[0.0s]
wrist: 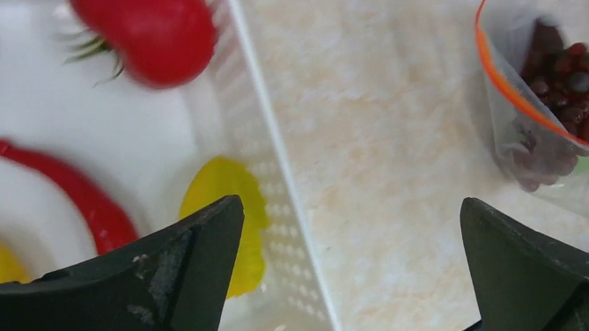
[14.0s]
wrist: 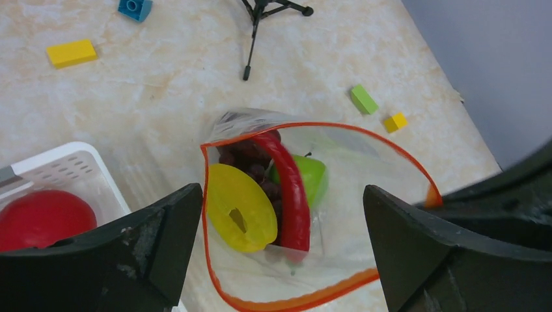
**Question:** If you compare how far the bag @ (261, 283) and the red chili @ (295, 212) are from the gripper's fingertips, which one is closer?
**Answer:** red chili

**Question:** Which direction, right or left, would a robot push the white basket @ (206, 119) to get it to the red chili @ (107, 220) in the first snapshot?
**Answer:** left

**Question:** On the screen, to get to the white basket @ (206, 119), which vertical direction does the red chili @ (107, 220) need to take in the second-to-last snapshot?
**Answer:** up

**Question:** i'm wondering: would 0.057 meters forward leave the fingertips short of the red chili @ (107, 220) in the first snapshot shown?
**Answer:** No.

